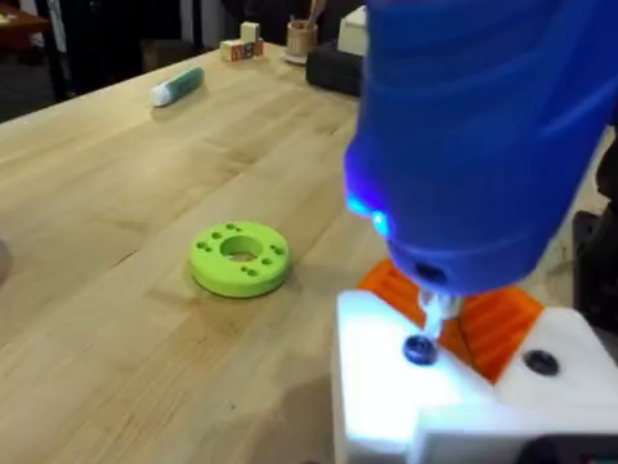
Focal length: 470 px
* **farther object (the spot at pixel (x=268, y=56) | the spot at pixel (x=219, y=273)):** spot at pixel (x=268, y=56)
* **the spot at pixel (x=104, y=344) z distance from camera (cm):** 34
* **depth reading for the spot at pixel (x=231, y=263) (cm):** 40
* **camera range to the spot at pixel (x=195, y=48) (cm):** 266
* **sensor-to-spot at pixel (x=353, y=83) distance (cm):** 81
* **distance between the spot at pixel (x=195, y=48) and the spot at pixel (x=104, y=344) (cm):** 262
